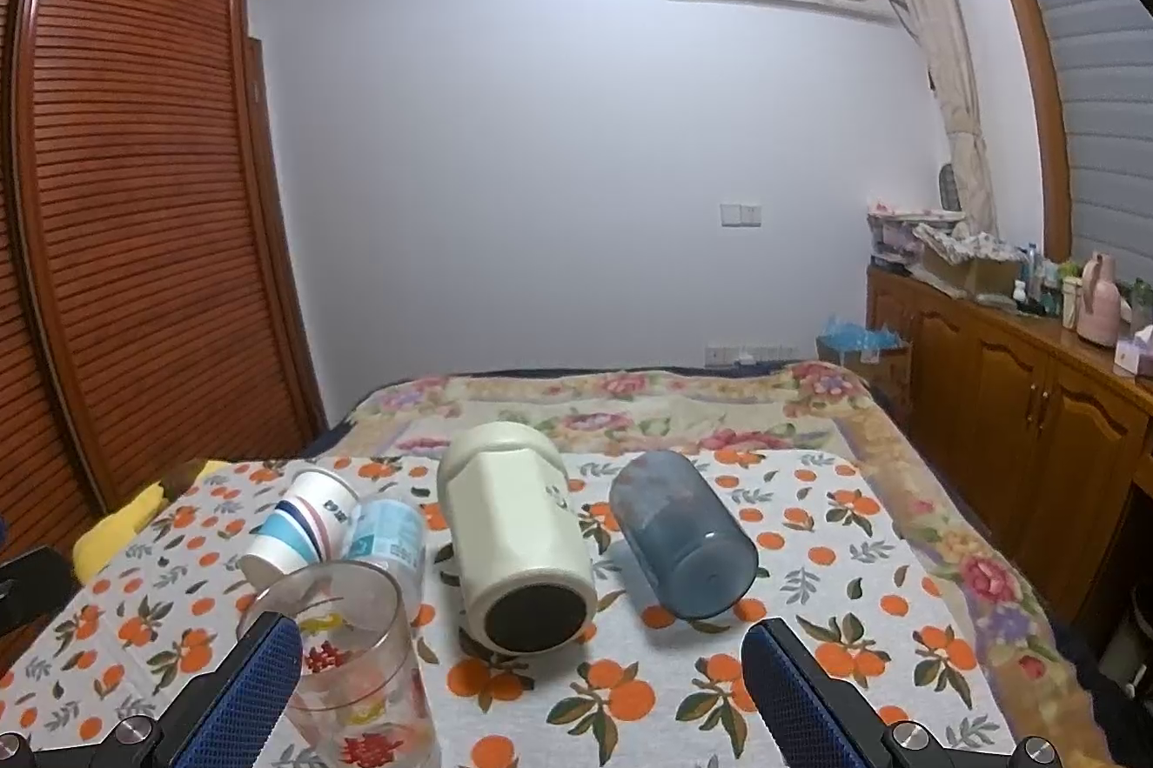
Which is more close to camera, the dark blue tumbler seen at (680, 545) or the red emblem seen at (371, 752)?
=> The red emblem
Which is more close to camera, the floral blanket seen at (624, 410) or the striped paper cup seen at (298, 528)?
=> The striped paper cup
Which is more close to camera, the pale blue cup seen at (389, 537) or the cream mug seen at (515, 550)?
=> The cream mug
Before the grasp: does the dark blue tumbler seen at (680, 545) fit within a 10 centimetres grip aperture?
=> Yes
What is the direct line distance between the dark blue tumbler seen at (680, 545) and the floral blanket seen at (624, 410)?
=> 100.3 centimetres
